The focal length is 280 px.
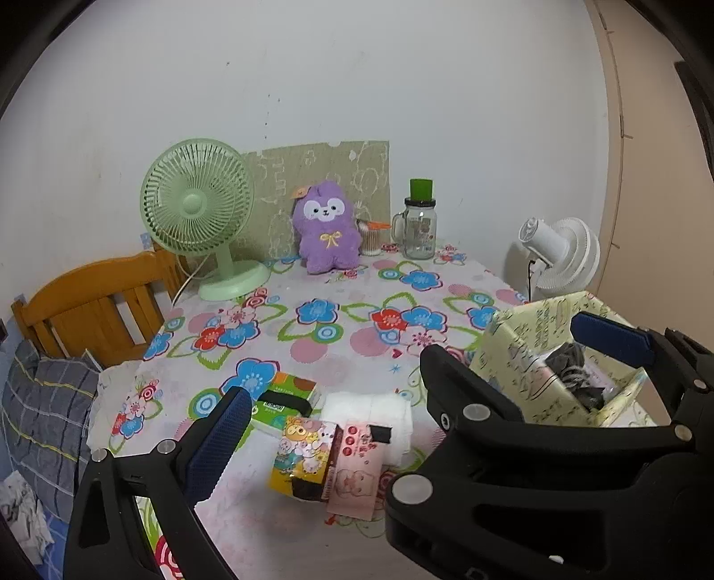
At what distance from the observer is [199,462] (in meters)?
0.067

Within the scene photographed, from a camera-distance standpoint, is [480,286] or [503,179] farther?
[503,179]

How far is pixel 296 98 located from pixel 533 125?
74.6 centimetres

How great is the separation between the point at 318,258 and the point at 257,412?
38.0 centimetres

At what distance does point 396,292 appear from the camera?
50.5 centimetres

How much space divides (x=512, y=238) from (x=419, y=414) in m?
0.812

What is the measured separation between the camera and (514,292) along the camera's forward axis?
0.487 m

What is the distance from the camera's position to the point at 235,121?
0.481 meters

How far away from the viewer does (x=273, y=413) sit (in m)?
0.257

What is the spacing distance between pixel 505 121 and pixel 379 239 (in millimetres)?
574

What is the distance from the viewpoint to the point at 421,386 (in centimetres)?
31.0

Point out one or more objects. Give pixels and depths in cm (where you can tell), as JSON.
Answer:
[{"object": "white wall", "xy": [357, 67]}, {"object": "flowered table", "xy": [338, 338], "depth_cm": 39.4}]

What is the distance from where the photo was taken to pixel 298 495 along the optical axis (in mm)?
184

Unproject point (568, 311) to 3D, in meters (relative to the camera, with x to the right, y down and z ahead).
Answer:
(0.275, 0.000, 0.286)

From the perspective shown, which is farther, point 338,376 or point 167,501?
point 338,376

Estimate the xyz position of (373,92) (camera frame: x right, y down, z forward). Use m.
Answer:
(0.033, -0.539, 0.516)

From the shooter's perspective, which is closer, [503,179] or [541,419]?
[541,419]

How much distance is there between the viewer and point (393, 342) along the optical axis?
38.2 centimetres
